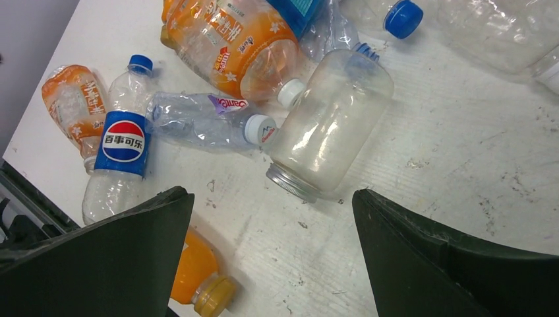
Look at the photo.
how far do the fingers have to go forward to get to the purple label at pixel 226,105
Give it in cm.

17.4

Would you need to slide right to line up with the purple label at pixel 226,105? Reply YES or NO.

NO

Do you know how far the fingertips are from the small orange bottle in cm?

17.3

